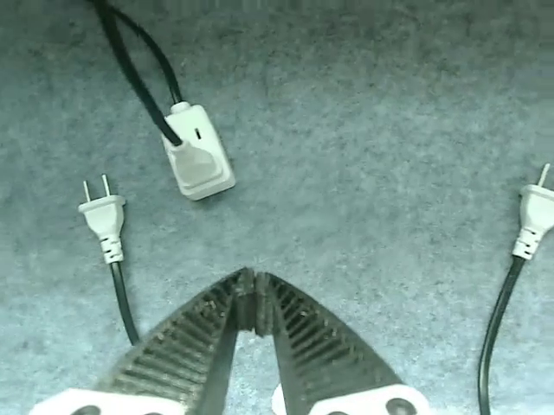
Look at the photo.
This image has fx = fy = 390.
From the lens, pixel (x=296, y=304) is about 4.3 in away.
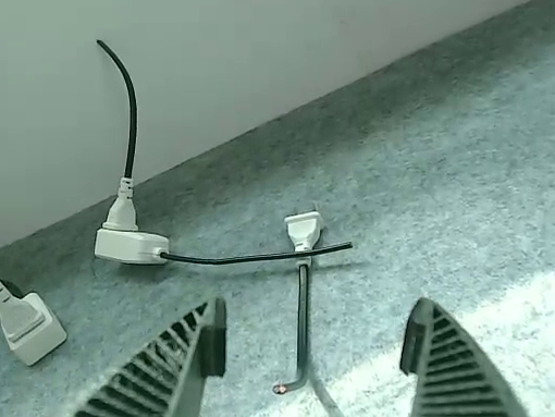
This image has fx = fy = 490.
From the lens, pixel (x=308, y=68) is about 17.5 in away.
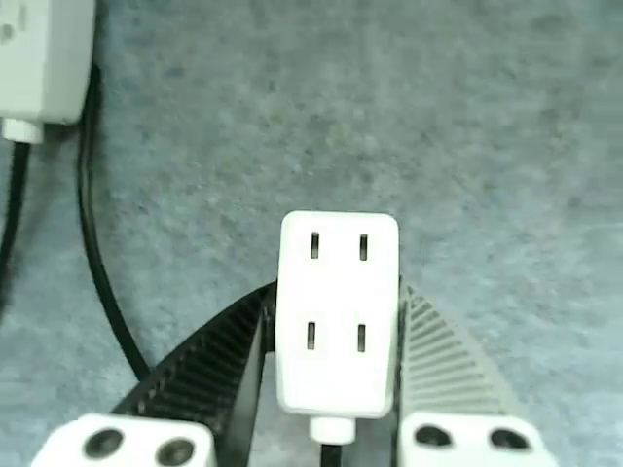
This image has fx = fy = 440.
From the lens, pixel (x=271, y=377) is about 6.1 in away.
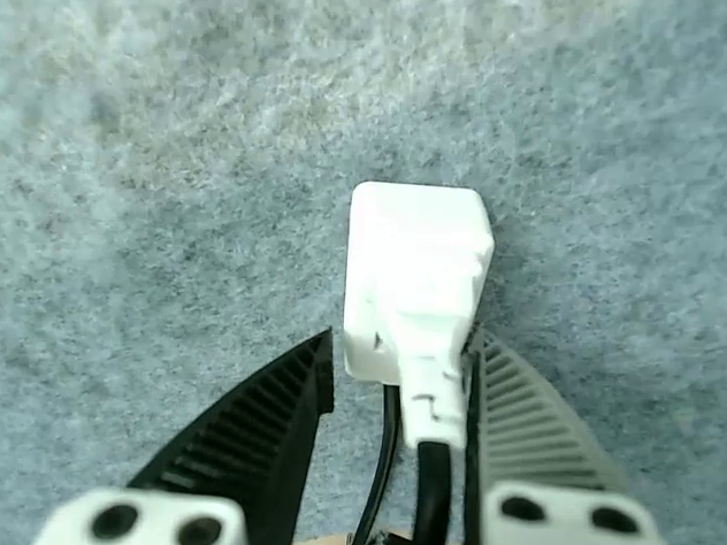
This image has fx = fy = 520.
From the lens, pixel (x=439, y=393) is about 4.0 in away.
